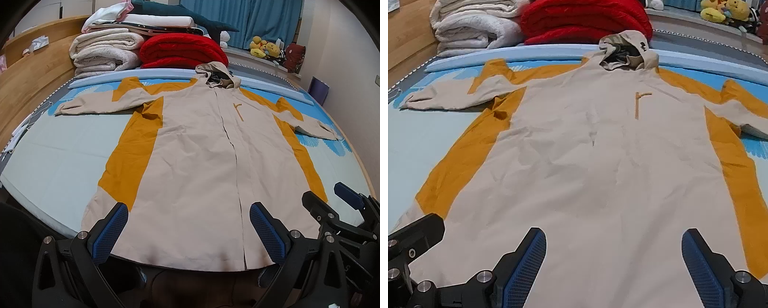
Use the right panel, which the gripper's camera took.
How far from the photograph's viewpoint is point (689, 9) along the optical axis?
1.494m

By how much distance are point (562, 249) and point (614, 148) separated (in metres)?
0.197

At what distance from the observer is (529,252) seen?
0.095 m

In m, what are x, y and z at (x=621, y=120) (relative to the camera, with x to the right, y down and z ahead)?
(0.087, -0.069, 0.458)

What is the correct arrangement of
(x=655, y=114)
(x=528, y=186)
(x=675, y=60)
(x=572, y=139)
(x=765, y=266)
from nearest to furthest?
(x=765, y=266)
(x=528, y=186)
(x=572, y=139)
(x=655, y=114)
(x=675, y=60)

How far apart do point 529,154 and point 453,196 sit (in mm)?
152

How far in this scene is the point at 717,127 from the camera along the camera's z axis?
1.392ft

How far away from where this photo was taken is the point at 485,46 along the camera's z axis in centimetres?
92.6

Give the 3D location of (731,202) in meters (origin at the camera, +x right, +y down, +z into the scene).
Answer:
(0.235, 0.074, 0.286)

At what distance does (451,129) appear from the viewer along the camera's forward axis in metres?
0.496

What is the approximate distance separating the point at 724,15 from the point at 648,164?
1.343 metres

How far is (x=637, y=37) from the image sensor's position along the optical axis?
75.4cm

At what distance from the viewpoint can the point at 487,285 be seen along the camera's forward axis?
7.1cm

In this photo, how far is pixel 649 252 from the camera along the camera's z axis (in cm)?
24.7

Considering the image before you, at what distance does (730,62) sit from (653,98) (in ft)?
2.019

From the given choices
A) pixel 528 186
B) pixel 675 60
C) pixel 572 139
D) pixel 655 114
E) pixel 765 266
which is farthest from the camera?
pixel 675 60

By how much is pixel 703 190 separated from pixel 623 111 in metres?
0.250

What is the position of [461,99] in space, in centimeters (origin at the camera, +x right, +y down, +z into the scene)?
(-34.8, -16.4, 59.8)

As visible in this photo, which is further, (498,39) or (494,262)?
(498,39)

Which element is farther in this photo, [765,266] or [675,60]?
[675,60]

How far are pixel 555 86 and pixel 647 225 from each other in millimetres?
434

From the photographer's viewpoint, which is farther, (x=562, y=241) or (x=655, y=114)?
(x=655, y=114)

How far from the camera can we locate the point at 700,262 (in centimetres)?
7.8
